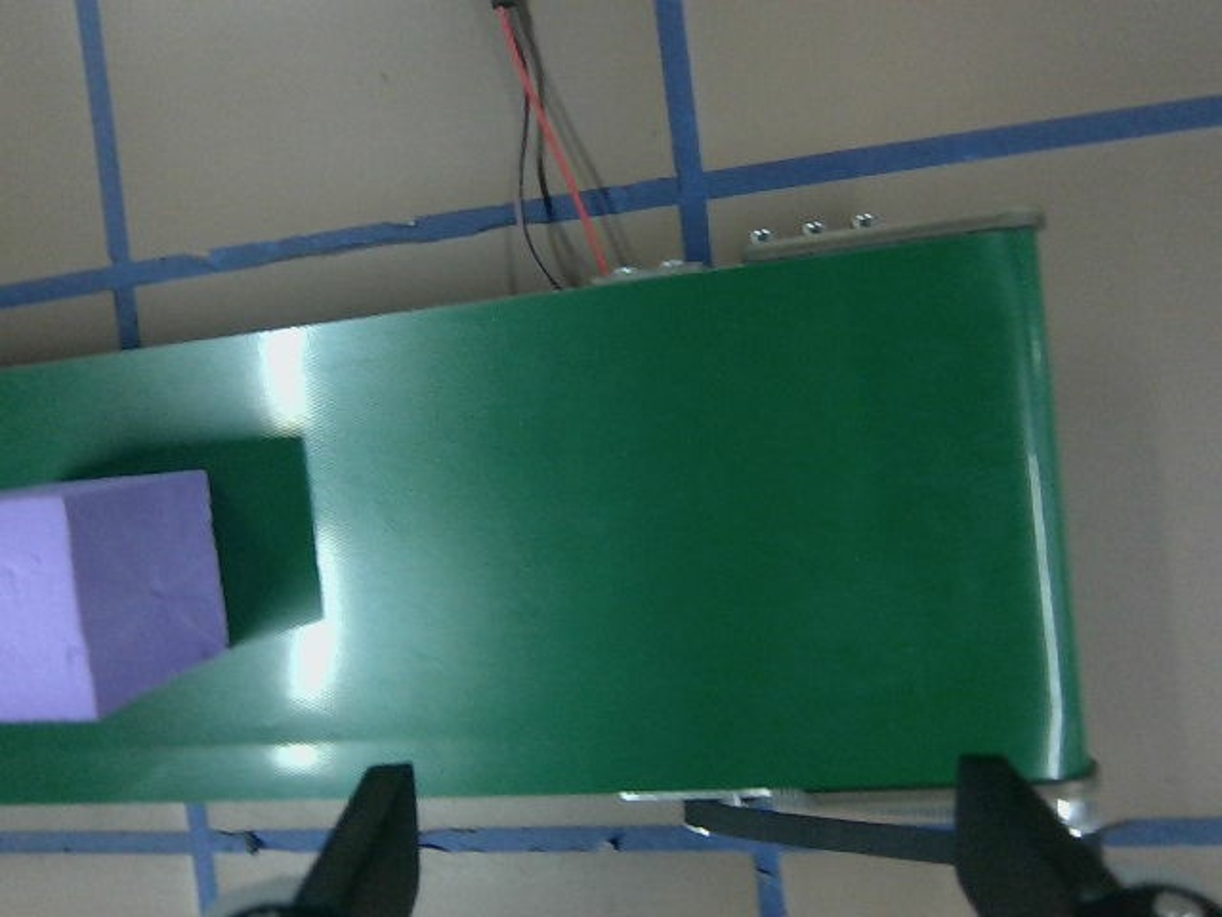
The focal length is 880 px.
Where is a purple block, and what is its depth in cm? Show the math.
Position in the image: (111, 602)
Endpoints: (95, 481), (116, 708)
Apparent size = sqrt((116 - 95)^2 + (708 - 481)^2) = 228 px
Real size ≈ 6.5 cm
Depth = focal length * real size / apparent size = 880 * 6.5 / 228 = 25.1 cm
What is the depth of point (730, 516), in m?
0.26
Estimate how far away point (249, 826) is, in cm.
37.2
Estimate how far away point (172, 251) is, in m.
0.36
